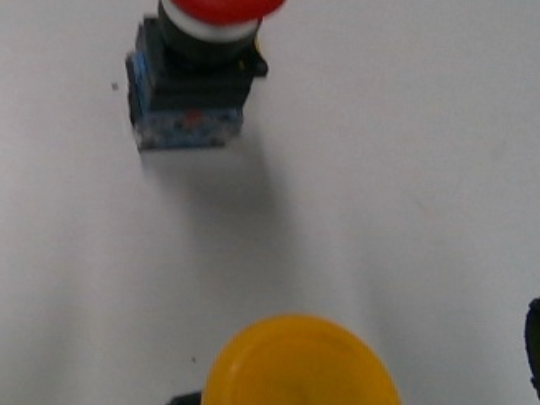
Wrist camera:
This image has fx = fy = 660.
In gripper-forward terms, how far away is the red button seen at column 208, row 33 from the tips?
Something like 9.2 cm.
